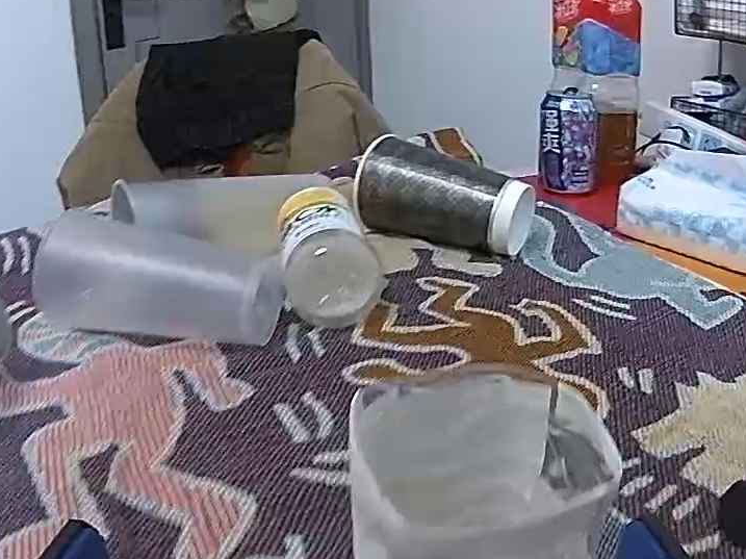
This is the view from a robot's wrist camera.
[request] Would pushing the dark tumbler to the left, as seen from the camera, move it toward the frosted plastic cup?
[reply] yes
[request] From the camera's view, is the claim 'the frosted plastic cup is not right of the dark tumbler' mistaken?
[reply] no
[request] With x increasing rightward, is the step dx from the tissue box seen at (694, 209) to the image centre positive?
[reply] no
